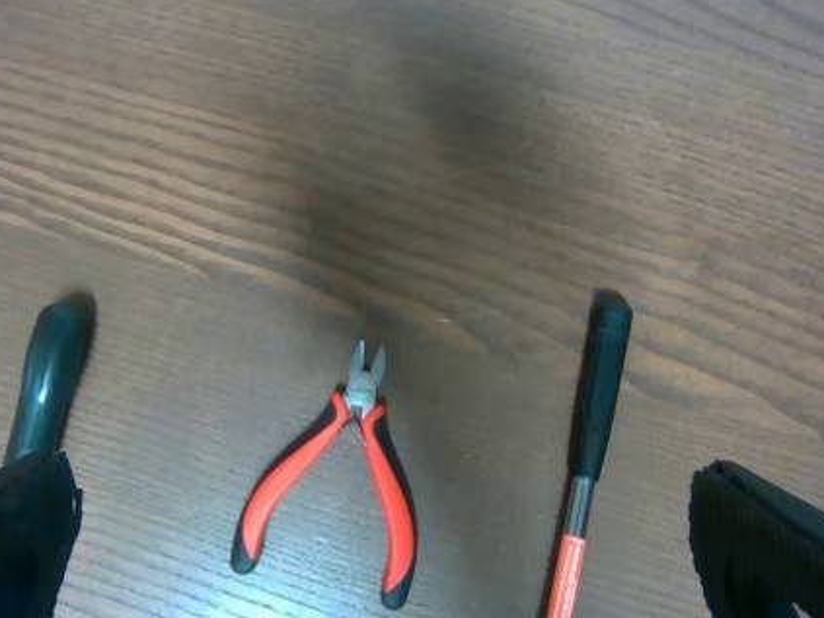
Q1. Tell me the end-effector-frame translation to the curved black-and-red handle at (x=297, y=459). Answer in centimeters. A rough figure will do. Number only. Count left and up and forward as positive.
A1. 4, -12, 13

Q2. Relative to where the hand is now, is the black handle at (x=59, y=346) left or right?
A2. left

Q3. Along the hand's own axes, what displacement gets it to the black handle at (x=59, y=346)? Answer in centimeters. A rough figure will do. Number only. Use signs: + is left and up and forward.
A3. 14, -8, 15

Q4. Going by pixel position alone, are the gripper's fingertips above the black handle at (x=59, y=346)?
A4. no

